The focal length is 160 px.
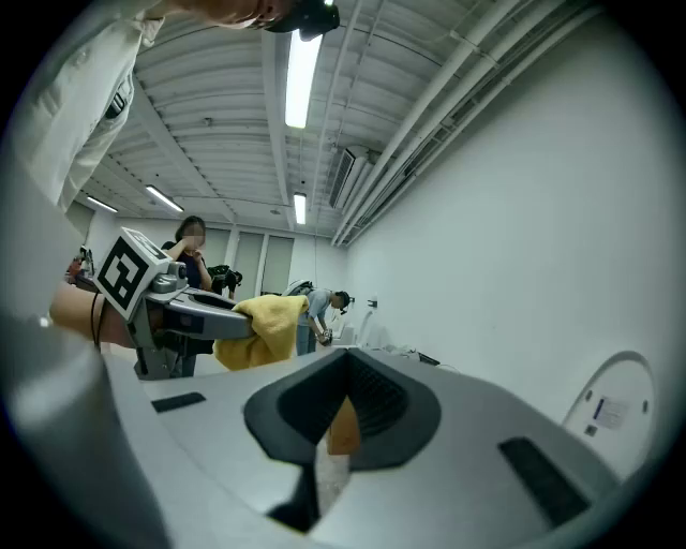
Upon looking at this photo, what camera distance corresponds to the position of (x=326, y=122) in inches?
48.04

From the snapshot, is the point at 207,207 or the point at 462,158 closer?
the point at 462,158

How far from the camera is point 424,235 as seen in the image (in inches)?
58.05

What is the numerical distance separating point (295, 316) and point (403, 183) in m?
2.105

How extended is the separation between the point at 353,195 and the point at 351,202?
16.2cm

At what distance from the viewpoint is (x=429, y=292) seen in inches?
52.02

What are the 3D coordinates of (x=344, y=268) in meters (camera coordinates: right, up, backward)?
(-0.035, 0.042, -4.399)

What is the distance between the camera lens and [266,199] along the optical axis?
117.39 inches

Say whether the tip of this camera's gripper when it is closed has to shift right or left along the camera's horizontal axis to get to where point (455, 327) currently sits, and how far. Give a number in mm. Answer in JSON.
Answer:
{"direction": "right", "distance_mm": 779}

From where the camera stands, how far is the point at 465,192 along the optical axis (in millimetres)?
997

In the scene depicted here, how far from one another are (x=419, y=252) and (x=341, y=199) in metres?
1.564

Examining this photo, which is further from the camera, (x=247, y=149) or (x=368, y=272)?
(x=368, y=272)

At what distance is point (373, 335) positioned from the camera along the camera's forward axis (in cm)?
225.7

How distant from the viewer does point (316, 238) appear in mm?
4482

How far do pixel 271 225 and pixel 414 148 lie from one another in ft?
12.858

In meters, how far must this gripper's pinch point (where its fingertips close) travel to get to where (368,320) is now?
2.157

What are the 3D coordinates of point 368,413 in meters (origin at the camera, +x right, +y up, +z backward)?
(0.013, -0.085, -0.078)

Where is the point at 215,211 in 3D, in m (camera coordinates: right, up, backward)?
(-3.350, 1.506, -3.396)

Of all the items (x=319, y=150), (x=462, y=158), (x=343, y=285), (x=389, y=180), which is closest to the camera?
(x=462, y=158)

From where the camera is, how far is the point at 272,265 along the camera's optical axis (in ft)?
13.828

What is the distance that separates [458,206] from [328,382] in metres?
1.447

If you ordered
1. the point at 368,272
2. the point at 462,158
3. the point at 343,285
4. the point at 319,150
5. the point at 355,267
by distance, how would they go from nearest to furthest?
1. the point at 462,158
2. the point at 319,150
3. the point at 368,272
4. the point at 355,267
5. the point at 343,285

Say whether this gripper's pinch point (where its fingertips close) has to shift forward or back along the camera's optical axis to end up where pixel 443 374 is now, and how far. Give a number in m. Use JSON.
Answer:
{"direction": "back", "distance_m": 0.044}

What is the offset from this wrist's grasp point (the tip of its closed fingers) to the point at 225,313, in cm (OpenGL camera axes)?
(-12.1, 0.7, -4.0)

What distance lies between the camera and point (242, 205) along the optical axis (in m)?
3.256

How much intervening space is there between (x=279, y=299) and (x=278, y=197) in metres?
3.329

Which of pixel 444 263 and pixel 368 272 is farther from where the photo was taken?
pixel 368 272
